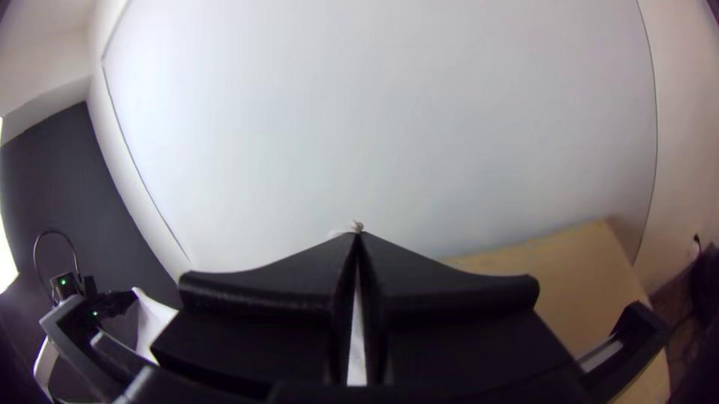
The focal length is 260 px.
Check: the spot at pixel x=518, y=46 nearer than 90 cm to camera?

Yes

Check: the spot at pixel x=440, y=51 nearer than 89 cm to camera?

Yes

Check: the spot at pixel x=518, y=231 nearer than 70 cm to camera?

Yes

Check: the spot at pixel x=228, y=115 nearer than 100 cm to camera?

Yes

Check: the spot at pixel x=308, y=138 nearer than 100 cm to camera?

Yes

